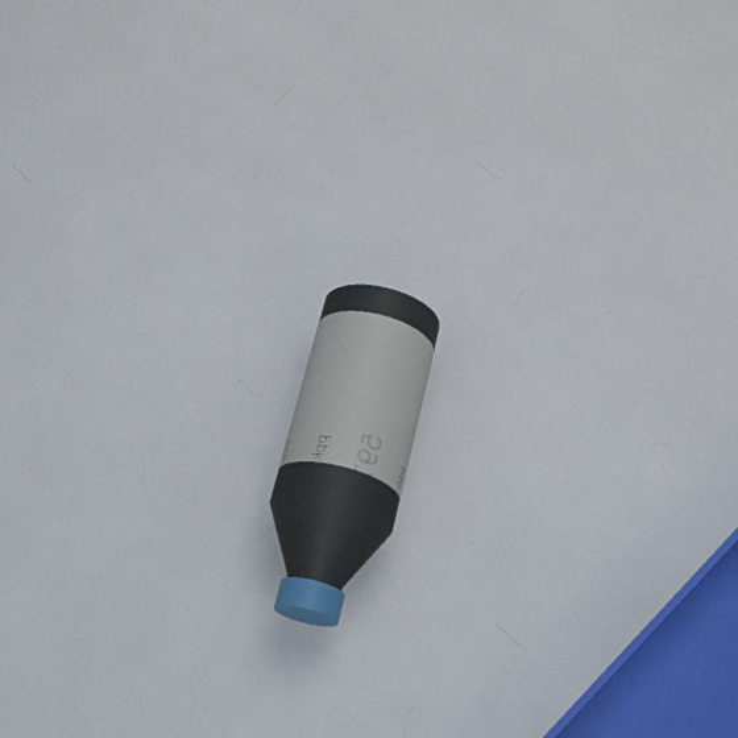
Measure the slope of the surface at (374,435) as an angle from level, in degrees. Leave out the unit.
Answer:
27
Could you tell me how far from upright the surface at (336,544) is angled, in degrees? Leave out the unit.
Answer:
54
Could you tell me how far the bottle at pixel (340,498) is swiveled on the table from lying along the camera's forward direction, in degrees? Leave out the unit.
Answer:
14
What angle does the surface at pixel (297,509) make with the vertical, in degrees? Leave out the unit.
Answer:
49
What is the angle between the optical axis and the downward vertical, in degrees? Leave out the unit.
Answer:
25
